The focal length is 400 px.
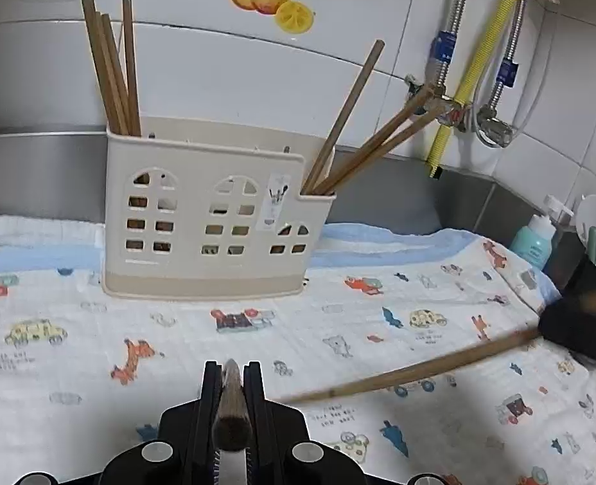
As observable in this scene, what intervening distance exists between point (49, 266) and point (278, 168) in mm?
226

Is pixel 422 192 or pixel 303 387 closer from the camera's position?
pixel 303 387

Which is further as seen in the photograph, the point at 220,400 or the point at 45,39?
the point at 45,39

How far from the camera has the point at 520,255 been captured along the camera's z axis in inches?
22.11

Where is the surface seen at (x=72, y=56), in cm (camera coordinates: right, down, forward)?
(-20.3, -18.2, 30.0)

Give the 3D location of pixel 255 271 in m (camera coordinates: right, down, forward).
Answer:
(-0.038, 0.025, 0.351)

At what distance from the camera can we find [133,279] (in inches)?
12.20

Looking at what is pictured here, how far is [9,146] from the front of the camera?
0.286 m

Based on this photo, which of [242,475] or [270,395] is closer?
[242,475]

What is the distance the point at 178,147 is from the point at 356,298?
0.810 feet

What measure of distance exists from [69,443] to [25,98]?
0.311 meters

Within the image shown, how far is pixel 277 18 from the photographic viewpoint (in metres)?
0.376

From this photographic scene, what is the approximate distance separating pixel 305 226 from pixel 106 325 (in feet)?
0.616

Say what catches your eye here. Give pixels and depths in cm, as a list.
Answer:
- teal bottle (533, 242): 54.9 cm
- yellow hose (496, 29): 44.5 cm
- brown chopstick (230, 417): 8.5 cm
- cream utensil holder (214, 228): 30.9 cm

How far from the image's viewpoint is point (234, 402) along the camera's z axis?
0.308 ft

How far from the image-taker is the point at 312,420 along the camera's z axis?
264 mm

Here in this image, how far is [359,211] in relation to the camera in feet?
1.792

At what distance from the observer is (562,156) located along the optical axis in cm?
56.7
